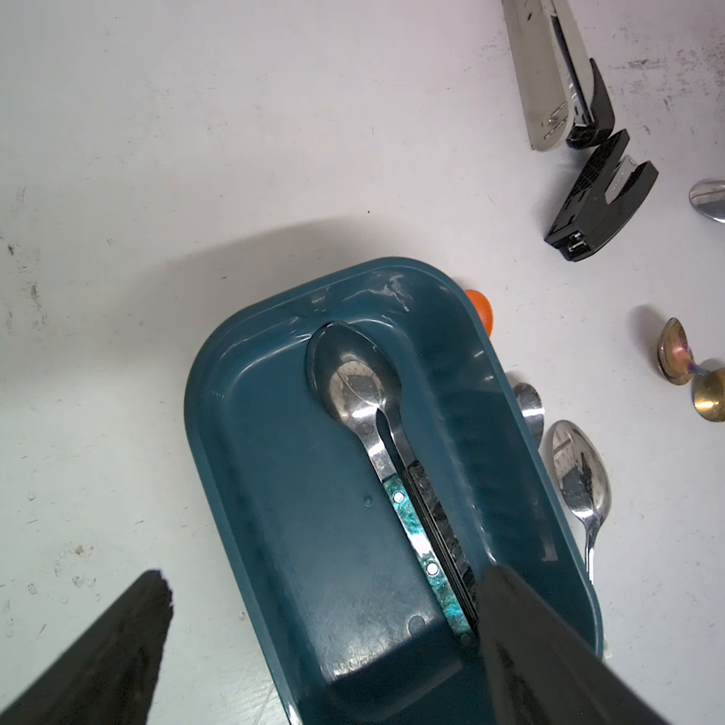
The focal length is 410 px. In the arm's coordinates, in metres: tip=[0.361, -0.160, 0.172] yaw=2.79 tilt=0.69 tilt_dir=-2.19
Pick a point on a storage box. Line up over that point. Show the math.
Storage box: pixel (289, 502)
Where the gripper would land: (272, 498)
Error right in the picture ≈ 0.010 m
Error up in the picture ≈ -0.003 m
Picture right, in the arm's axes = (cos(yaw), sin(yaw)) = (cos(2.79), sin(2.79)) = (-0.939, 0.344)
Picture up, in the arm's axes = (-sin(yaw), cos(yaw)) = (-0.344, -0.939)
Move = error right × picture right + error up × picture up = 0.010 × (-0.939, 0.344) + (-0.003) × (-0.344, -0.939) = (-0.008, 0.006) m
Target = tip + move = (0.361, -0.160) + (-0.008, 0.006) = (0.353, -0.154) m
Length of the move = √((-0.008)² + 0.006²) = 0.010 m
Lined up before the move (within 0.02 m)? 0.010 < 0.02, so yes
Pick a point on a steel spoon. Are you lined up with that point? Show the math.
Steel spoon: pixel (352, 382)
Where the gripper would land: (272, 498)
Error right in the picture ≈ 0.046 m
Error up in the picture ≈ 0.066 m
Picture right, in the arm's axes = (cos(yaw), sin(yaw)) = (cos(2.79), sin(2.79)) = (-0.939, 0.344)
Picture up, in the arm's axes = (-sin(yaw), cos(yaw)) = (-0.344, -0.939)
Move = error right × picture right + error up × picture up = 0.046 × (-0.939, 0.344) + 0.066 × (-0.344, -0.939) = (-0.066, -0.046) m
Target = tip + move = (0.361, -0.160) + (-0.066, -0.046) = (0.295, -0.206) m
Length of the move = √((-0.066)² + (-0.046)²) = 0.080 m
Lined up (within 0.02 m)? 0.080 ≥ 0.02, so no
